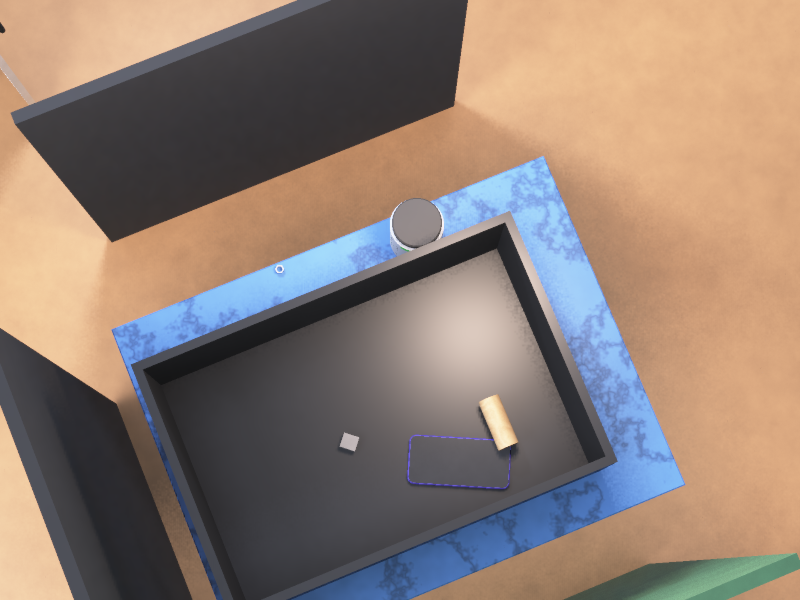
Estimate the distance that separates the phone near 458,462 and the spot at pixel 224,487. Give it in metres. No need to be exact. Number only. 0.4
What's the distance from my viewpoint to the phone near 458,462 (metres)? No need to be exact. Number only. 2.9
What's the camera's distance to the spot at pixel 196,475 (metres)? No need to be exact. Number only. 2.9
